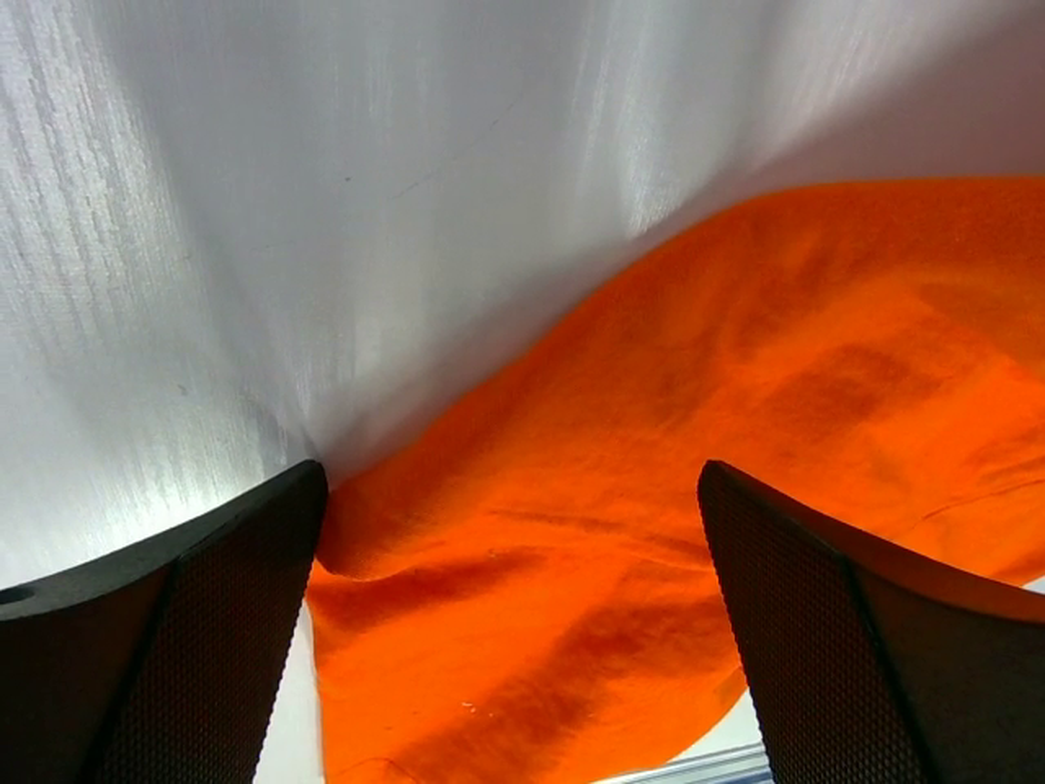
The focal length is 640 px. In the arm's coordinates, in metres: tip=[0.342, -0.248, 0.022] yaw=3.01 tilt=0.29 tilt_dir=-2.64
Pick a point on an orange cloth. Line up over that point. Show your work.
Orange cloth: at (833, 338)
Where the gripper would land: (509, 473)
Gap right in the image ≈ 0.078 m
Gap up in the image ≈ 0.025 m
Image right, in the arm's axes = (cos(yaw), sin(yaw)) = (cos(3.01), sin(3.01)) = (-0.991, 0.131)
Image up, in the arm's axes = (-sin(yaw), cos(yaw)) = (-0.131, -0.991)
Move = gap right × image right + gap up × image up = 0.078 × (-0.991, 0.131) + 0.025 × (-0.131, -0.991) = (-0.081, -0.015) m
New position = tip + move = (0.342, -0.248) + (-0.081, -0.015) = (0.261, -0.263) m
Distance to move = √((-0.081)² + (-0.015)²) = 0.082 m
Lined up before the move (within 0.02 m)? 0.082 ≥ 0.02, so no
